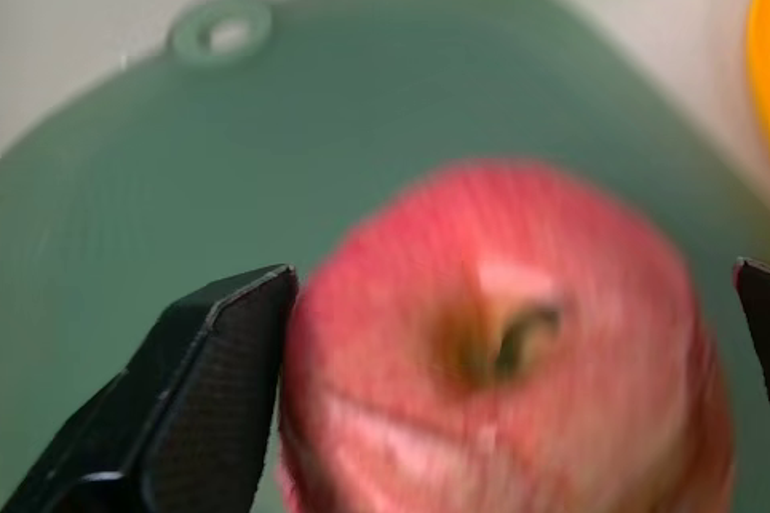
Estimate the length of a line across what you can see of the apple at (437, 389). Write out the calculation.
Actual size ≈ 6.2 cm
Edges: (281, 389), (724, 389)
Apparent size = 724 − 281 = 443 px
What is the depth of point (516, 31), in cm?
21.3
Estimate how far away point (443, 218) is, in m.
0.10
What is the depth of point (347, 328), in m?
0.09
